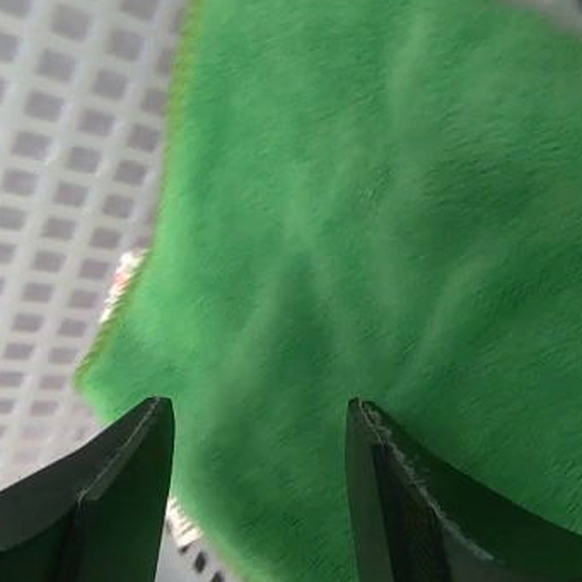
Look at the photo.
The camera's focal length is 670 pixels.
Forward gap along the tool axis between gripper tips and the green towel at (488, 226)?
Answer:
Still 11mm.
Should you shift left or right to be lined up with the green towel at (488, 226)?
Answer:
Right.
